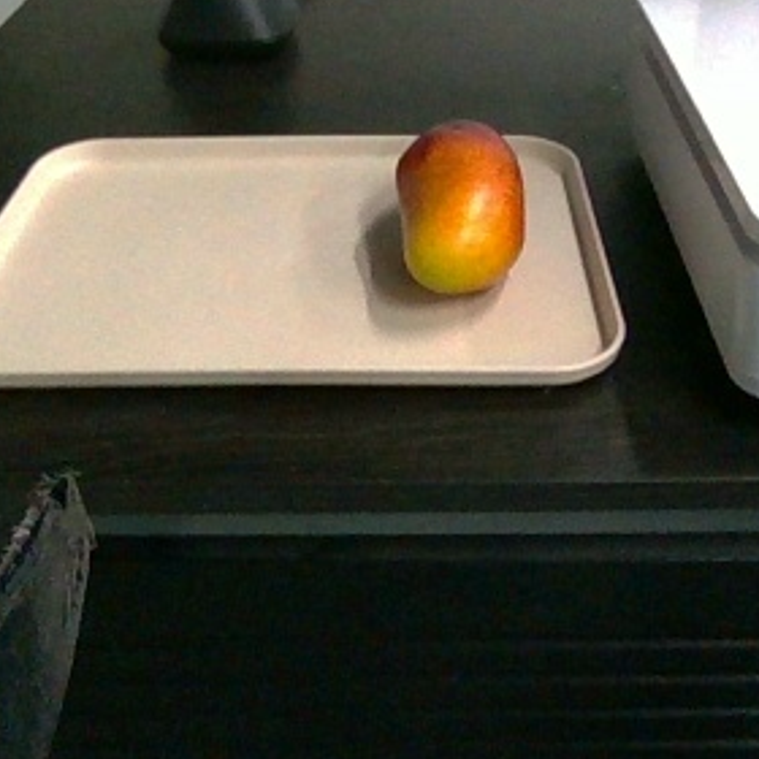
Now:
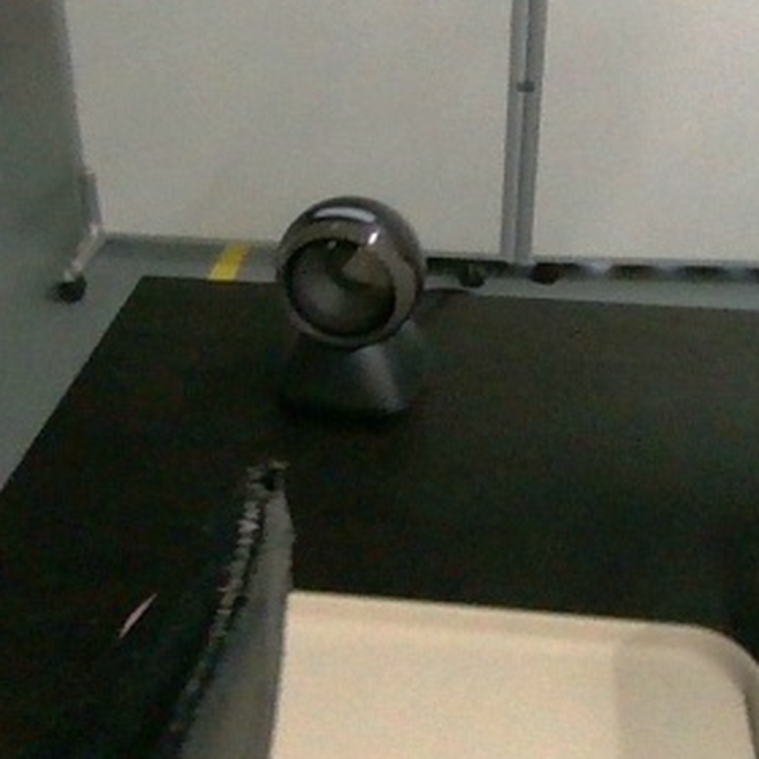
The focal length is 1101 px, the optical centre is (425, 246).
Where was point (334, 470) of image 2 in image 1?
[214, 86]
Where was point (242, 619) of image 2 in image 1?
on the gripper
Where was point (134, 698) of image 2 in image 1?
on the gripper
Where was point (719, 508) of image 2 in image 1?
[549, 84]
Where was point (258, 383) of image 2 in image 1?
[144, 44]
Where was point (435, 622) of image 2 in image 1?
[303, 154]
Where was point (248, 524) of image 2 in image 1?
on the gripper
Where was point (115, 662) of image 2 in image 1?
on the gripper
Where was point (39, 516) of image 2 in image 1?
out of view
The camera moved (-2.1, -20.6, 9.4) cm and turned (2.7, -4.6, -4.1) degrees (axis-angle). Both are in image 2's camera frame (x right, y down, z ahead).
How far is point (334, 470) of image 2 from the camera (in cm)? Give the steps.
In image 1: (214, 86)
Lens distortion: small
With the camera's turn undone = (214, 86) rotated by (-2.7, 4.6, 4.1) degrees = (315, 129)
Parallax in y = 129 - 470 = -341 px
Pixels from centre = 129 - 246 = -117 px
Depth = (focal length × move down - pixels from centre × move ahead) / parallax = (1101 × (-20.6) - (-117) × 9.4) / (-341) = (-22680.6 - (-1099.8)) / (-341) = -21580.8 / (-341) = 63.3 cm
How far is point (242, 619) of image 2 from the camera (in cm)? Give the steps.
In image 1: it moves with the camera, so can't triangulate
Estimated depth ≈ 8.3 cm
